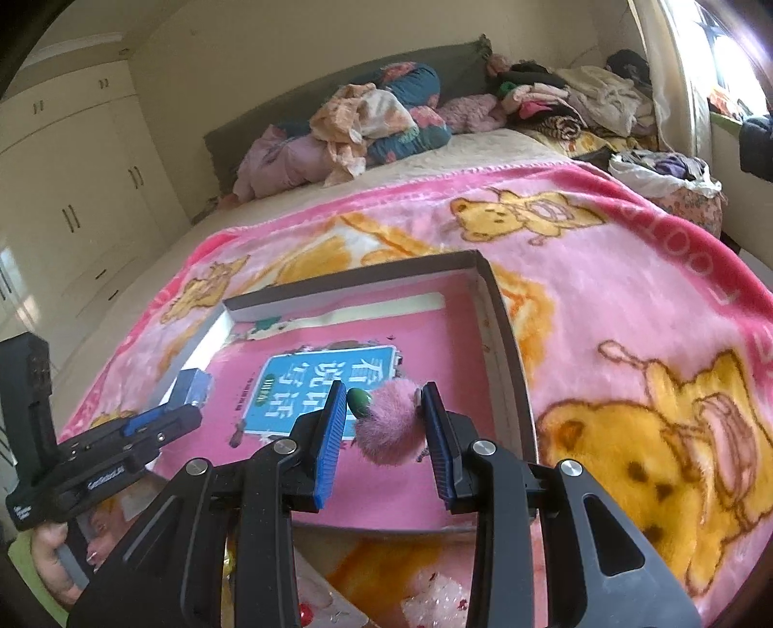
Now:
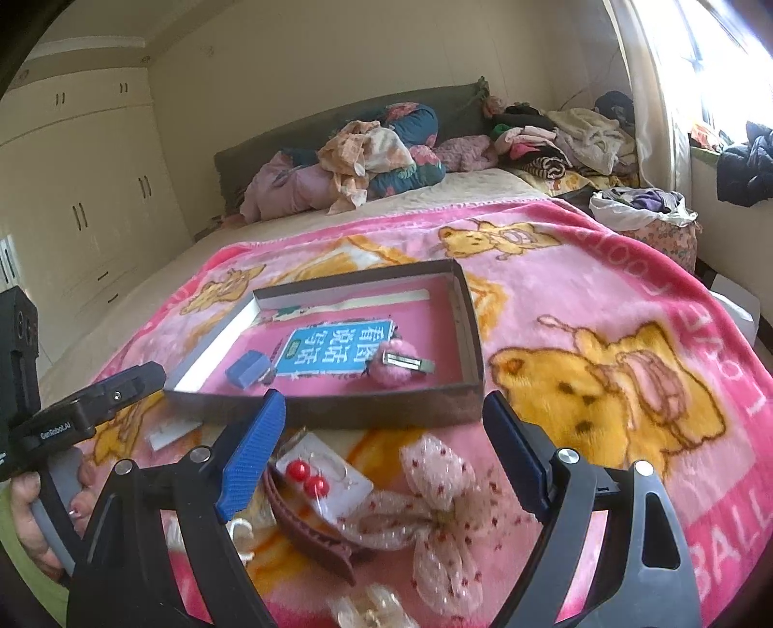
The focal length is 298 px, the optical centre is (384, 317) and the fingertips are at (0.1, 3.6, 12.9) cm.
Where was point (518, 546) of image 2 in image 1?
out of view
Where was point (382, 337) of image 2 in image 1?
[381, 377]
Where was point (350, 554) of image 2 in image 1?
out of view
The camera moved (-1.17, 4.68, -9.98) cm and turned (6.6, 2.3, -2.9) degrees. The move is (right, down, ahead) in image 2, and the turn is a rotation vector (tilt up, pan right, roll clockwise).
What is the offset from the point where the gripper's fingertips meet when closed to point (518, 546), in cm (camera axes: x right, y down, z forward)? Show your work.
Same point in image 1: out of view, so can't triangulate
Depth ~ 11.3 cm
Right of the camera ~ 7.3 cm
Down from the camera ~ 12.5 cm
Offset = (right, down, depth) - fingertips = (7.3, 12.5, 11.3) - (0.1, 3.6, 12.9) = (7.2, 8.9, -1.6) cm
Between the fingers? no
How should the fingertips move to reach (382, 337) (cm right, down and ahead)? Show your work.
Same point in image 1: (381, 377)
Lens distortion: small
Without the rotation = (381, 377) rotated by (-6.6, -2.3, 2.9) degrees = (365, 413)
Shift in y = 413 - 337 = 76 px
Pixels from centre = 413 - 317 = 96 px
Depth = (focal length * move down - pixels from centre * move ahead) / shift = (298 * 4.68 - 96 * (-9.98)) / 76 = (1394.64 - (-958.08)) / 76 = 2352.72 / 76 = 31.0 cm
Right of the camera = (x - centre x) * depth / focal length = (382 - 384) * 31.0 / 298 = -0.2 cm
Down from the camera = (y - centre y) * depth / focal length = (337 - 317) * 31.0 / 298 = 2.1 cm
Offset = (right, down, depth) - fingertips = (-0.2, 2.1, 31.0) - (0.1, 3.6, 12.9) = (-0.3, -1.5, 18.1) cm
Between the fingers? no
